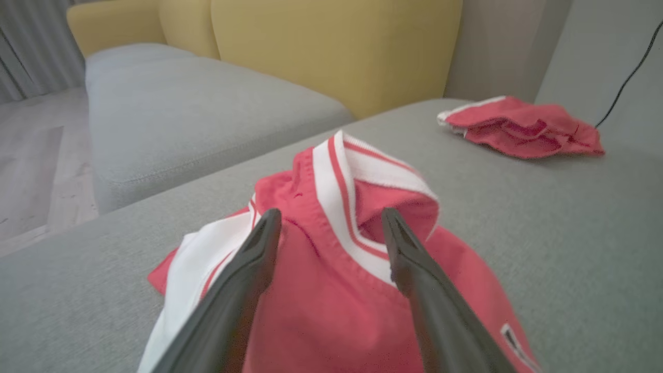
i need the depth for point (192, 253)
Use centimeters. 13.5 centimeters.
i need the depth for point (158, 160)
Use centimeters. 41.8 centimeters.
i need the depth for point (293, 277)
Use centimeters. 9.2 centimeters.
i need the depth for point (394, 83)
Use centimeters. 61.6 centimeters.
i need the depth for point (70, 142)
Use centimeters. 134.6 centimeters.
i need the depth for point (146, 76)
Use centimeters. 81.6 centimeters.
